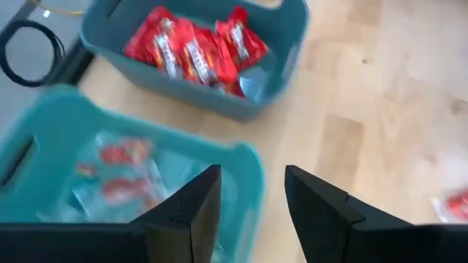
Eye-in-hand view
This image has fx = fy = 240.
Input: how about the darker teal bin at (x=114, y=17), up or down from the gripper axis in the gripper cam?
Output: up
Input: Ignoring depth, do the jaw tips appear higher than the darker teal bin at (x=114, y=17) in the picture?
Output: no
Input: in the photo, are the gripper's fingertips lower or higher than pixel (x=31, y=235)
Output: higher
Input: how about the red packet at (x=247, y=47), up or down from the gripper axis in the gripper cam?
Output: up
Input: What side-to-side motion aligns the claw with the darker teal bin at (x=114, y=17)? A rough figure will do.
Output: left 141 mm
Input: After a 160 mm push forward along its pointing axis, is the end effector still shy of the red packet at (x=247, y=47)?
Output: yes
